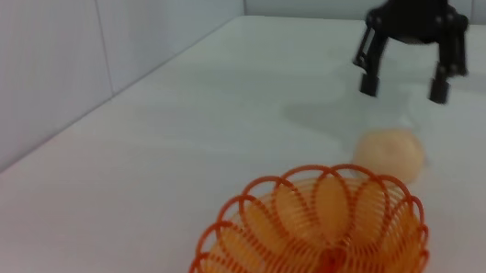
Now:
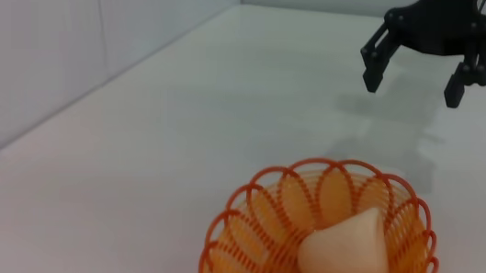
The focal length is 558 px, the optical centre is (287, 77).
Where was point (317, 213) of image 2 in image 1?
[314, 221]
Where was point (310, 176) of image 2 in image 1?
[304, 185]
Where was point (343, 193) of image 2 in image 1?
[338, 199]
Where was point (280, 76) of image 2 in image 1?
[281, 84]
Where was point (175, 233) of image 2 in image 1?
[173, 247]
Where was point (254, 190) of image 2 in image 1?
[246, 201]
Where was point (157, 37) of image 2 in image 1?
[159, 52]
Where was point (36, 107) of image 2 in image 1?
[38, 128]
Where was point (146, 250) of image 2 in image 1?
[145, 266]
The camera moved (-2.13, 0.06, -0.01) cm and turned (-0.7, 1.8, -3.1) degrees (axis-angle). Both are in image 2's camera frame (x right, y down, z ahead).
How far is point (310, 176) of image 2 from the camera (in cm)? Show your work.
Match in image 1: (304, 185)
Lens distortion: small
With the camera's turn undone = (304, 185) rotated by (0.7, -1.8, 3.1) degrees = (281, 178)
Shift in x = 281 - 310 = -29 px
Pixels from centre = 281 - 287 = -6 px
Depth = (focal length * move right - pixels from centre * move ahead) / shift = (558 * (-2.13) - (-6) * (-0.01)) / (-29) = (-1188.54 - 0.06) / (-29) = -1188.6 / (-29) = 41.0 cm
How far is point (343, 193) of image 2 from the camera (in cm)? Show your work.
Match in image 1: (338, 199)
Lens distortion: small
With the camera's turn undone = (338, 199) rotated by (0.7, -1.8, 3.1) degrees = (314, 194)
Shift in x = 314 - 343 = -29 px
Pixels from centre = 314 - 287 = 27 px
Depth = (focal length * move right - pixels from centre * move ahead) / shift = (558 * (-2.13) - 27 * (-0.01)) / (-29) = (-1188.54 - (-0.27)) / (-29) = -1188.27 / (-29) = 41.0 cm
